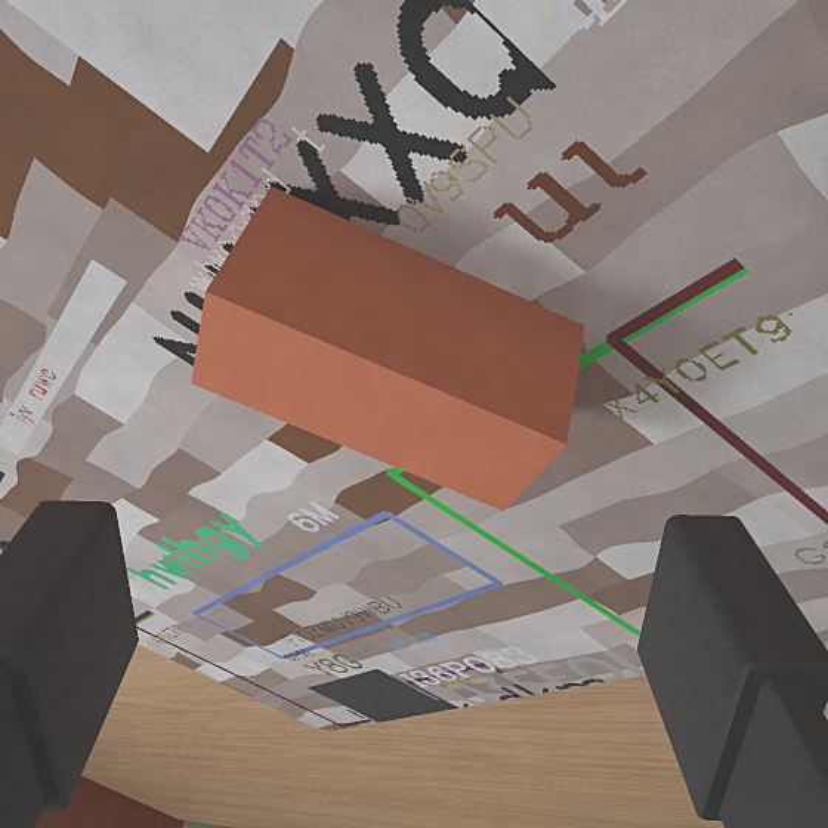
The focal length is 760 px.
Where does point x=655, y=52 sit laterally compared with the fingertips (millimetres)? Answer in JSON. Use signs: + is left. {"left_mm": -47}
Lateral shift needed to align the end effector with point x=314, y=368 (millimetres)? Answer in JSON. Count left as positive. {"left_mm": 18}
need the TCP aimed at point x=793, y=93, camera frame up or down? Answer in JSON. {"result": "up"}
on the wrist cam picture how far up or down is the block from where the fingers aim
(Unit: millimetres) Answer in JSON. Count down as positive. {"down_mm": -10}
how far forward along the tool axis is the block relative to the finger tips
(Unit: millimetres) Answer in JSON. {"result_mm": 64}
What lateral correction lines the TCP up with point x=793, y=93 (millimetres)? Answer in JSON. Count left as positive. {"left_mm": -72}
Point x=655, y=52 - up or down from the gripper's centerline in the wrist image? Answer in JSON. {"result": "up"}
